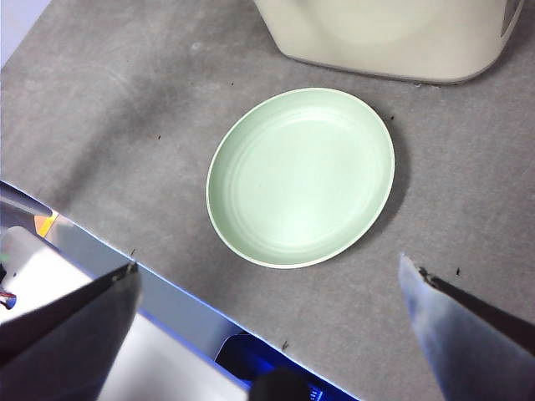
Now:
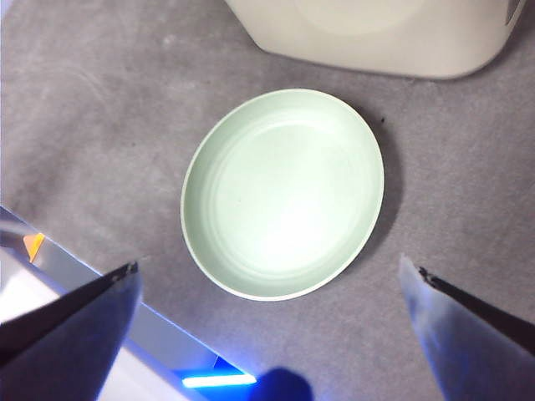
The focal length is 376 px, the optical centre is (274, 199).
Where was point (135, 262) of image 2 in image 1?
[157, 241]
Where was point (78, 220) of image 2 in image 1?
[102, 203]
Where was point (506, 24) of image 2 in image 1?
[501, 37]
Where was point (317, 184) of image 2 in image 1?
[332, 171]
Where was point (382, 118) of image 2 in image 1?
[392, 116]
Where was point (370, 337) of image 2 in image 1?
[379, 303]
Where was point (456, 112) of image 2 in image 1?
[456, 111]
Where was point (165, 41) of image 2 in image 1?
[192, 47]
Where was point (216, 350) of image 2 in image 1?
[233, 318]
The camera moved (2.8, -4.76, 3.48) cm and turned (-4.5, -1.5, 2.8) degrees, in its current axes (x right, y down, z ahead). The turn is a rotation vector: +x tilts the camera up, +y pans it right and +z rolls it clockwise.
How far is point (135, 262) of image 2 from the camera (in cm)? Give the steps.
In image 1: (157, 241)
Lens distortion: small
Corrected for the turn = (157, 241) rotated by (4.5, 1.5, -2.8) degrees = (170, 216)
Shift in y = 216 - 262 = -46 px
Pixels from centre = 216 - 199 = 17 px
Depth = (focal length * move down - pixels from centre * move ahead) / shift = (376 * (-4.76) - 17 * 3.48) / (-46) = (-1789.76 - 59.16) / (-46) = -1848.92 / (-46) = 40.2 cm
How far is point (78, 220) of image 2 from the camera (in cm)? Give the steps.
In image 1: (102, 203)
Lens distortion: small
Corrected for the turn = (102, 203) rotated by (4.5, 1.5, -2.8) degrees = (113, 182)
Shift in y = 182 - 220 = -38 px
Pixels from centre = 182 - 199 = -17 px
Depth = (focal length * move down - pixels from centre * move ahead) / shift = (376 * (-4.76) - (-17) * 3.48) / (-38) = (-1789.76 - (-59.16)) / (-38) = -1730.6 / (-38) = 45.5 cm
